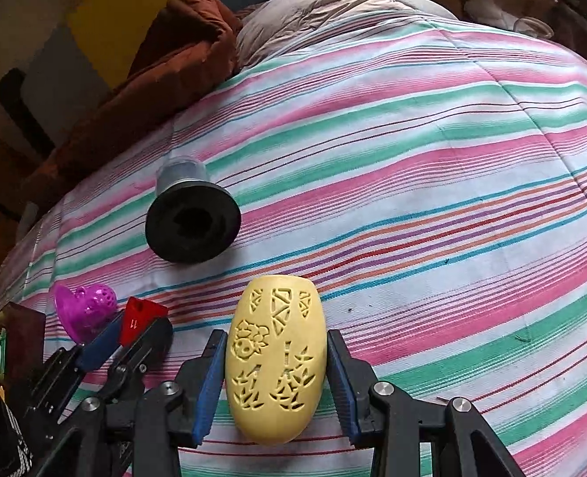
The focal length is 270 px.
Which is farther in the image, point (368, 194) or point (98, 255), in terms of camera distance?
point (98, 255)

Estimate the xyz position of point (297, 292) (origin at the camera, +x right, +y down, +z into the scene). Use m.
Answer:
(0.002, 0.023, 0.113)

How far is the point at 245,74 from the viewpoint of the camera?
26.8 centimetres

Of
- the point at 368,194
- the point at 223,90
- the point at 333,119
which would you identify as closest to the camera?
the point at 368,194

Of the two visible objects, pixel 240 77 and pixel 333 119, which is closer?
pixel 333 119

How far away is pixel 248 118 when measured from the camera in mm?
227

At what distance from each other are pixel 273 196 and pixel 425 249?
0.330 ft

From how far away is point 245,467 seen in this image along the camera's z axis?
102 mm

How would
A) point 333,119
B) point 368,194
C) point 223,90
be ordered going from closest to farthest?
1. point 368,194
2. point 333,119
3. point 223,90

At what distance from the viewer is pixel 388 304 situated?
12.6 cm

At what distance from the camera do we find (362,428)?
6.1 centimetres

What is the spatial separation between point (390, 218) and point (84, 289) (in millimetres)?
221

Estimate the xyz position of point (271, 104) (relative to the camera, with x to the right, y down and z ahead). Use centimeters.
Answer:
(-1.8, -12.3, 22.6)

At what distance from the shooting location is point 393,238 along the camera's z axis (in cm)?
13.9

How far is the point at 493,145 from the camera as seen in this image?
0.142m

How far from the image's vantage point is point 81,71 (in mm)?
532

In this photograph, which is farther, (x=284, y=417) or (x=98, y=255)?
(x=98, y=255)

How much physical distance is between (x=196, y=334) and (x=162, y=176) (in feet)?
0.350

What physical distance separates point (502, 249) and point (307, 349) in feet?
0.384

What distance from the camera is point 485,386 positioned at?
0.090 meters

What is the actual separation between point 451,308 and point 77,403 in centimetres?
29.2

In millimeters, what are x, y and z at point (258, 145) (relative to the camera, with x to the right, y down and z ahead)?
(-26, -74, 204)

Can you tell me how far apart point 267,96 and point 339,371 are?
238mm
